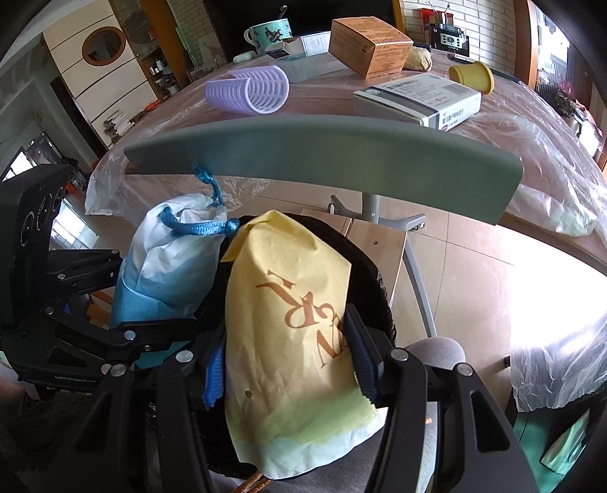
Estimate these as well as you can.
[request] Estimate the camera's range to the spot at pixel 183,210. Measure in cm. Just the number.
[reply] 11.5
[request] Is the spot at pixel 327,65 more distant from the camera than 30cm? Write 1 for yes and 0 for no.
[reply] 0
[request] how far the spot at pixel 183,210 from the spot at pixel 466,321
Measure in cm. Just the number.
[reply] 98.7
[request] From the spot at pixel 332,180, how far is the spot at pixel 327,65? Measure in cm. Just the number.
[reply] 17.3
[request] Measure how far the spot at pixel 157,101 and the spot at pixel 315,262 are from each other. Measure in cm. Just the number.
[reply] 296.9
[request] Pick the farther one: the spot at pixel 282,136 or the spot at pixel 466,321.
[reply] spot at pixel 466,321
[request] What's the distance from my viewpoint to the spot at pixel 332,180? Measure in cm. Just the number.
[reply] 11.5
